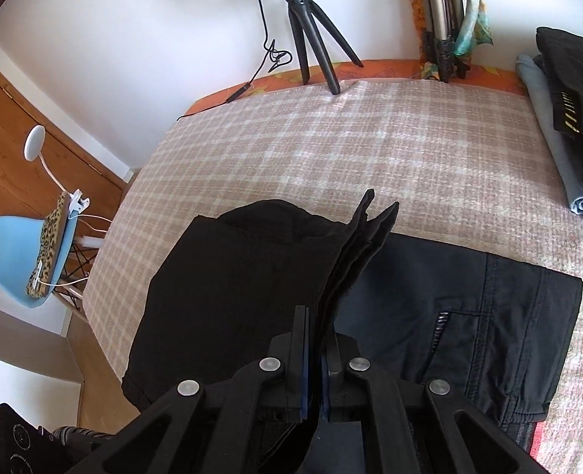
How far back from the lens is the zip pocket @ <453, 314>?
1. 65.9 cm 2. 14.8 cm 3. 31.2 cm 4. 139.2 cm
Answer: 2.
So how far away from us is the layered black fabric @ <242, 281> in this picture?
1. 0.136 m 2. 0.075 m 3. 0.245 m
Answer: 3.
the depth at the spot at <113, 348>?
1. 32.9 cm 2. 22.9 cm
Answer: 1.
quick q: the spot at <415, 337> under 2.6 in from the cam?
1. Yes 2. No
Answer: 2.
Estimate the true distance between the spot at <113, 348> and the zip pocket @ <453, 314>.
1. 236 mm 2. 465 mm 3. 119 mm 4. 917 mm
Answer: 2.
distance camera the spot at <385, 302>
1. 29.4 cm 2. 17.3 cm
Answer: 2.
